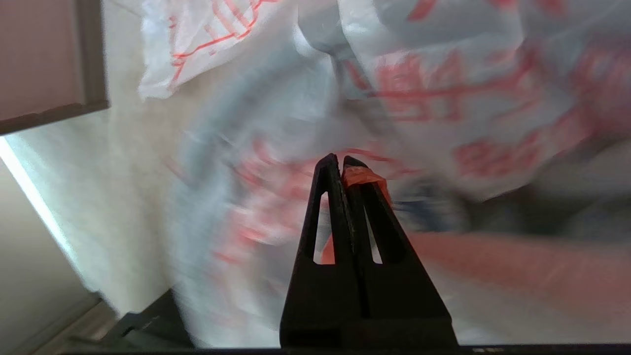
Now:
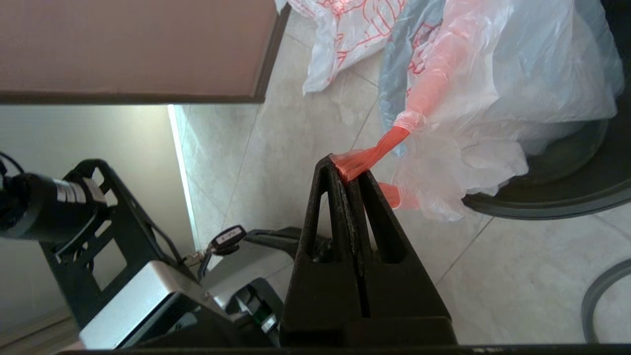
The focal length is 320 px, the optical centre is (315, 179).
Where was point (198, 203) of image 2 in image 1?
[73, 236]
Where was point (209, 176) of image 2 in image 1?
[73, 204]
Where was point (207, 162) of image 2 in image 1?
[64, 188]
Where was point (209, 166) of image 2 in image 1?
[68, 193]
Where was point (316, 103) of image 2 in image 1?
[182, 108]
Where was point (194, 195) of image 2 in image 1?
[64, 226]
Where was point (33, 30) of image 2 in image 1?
out of view
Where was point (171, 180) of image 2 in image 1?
[25, 211]
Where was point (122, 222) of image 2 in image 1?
out of view
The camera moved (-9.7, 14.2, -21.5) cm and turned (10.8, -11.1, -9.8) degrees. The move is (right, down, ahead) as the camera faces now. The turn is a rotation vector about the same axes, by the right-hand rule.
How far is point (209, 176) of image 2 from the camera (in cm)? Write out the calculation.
Same point in image 1: (73, 204)
Lens distortion: small
Without the rotation = (73, 204) rotated by (-10.8, 11.1, 9.8) degrees = (150, 226)
Shift in x = 150 - 209 = -59 px
Pixels from centre = 150 - 315 = -165 px
Depth = (focal length × move right - pixels from centre × move ahead) / shift = (320 × (-9.7) - (-165) × (-21.5)) / (-59) = (-3104 - 3547.5) / (-59) = -6651.5 / (-59) = 112.7 cm
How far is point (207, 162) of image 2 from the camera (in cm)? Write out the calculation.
Same point in image 1: (64, 188)
Lens distortion: small
Without the rotation = (64, 188) rotated by (-10.8, 11.1, 9.8) degrees = (147, 211)
Shift in x = 147 - 207 = -60 px
Pixels from centre = 147 - 315 = -168 px
Depth = (focal length × move right - pixels from centre × move ahead) / shift = (320 × (-9.7) - (-168) × (-21.5)) / (-60) = (-3104 - 3612) / (-60) = -6716 / (-60) = 111.9 cm
